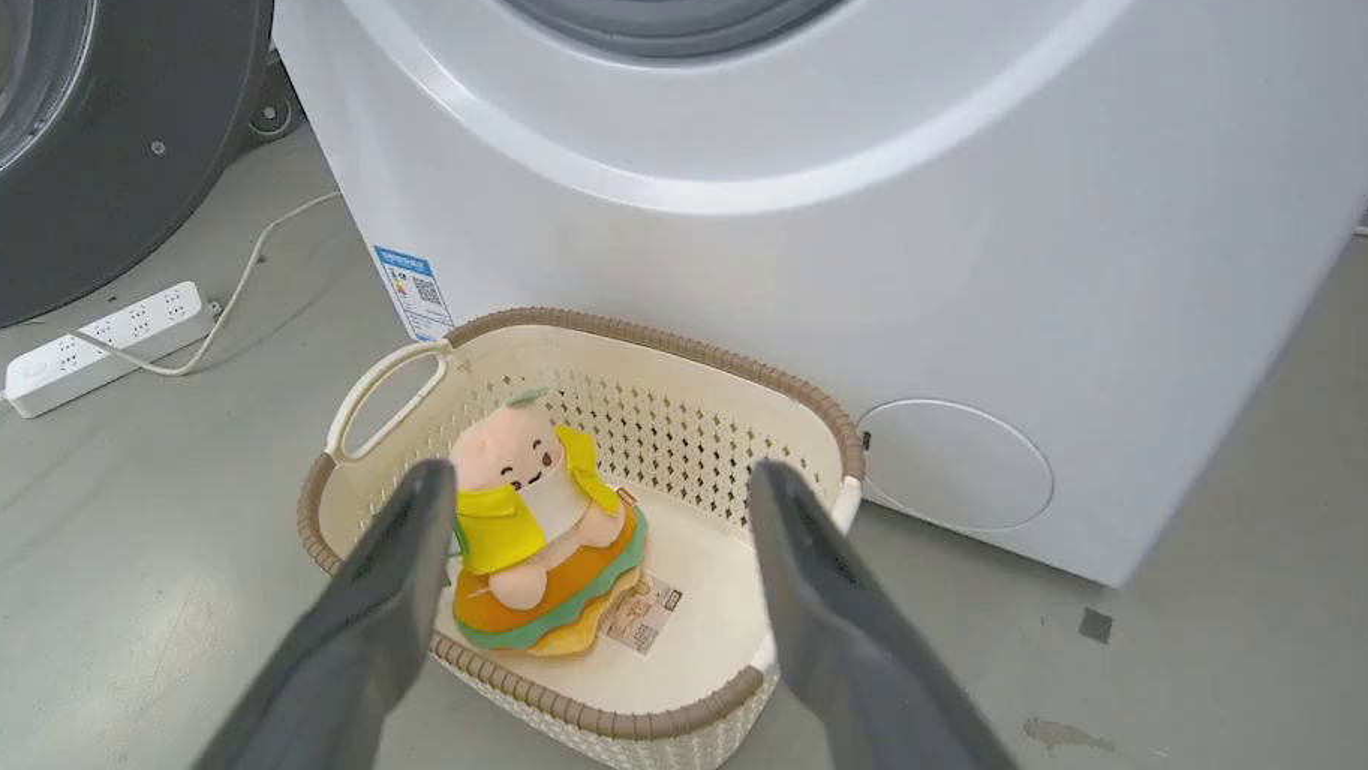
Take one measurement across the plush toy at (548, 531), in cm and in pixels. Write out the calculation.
Physical span ≈ 15.3 cm
Opposite edges: (547, 414), (550, 653)
Apparent span = √((550 − 547)² + (653 − 414)²) = 239 px
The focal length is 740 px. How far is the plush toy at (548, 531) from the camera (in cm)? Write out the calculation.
Depth = focal length × physical span / apparent span = 740 × 15.3 / 239 = 47.4 cm
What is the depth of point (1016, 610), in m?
0.469
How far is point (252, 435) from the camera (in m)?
0.738
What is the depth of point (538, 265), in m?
0.532
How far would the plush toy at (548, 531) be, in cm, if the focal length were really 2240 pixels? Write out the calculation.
Depth = focal length × physical span / apparent span = 2240 × 15.3 / 239 = 143.4 cm
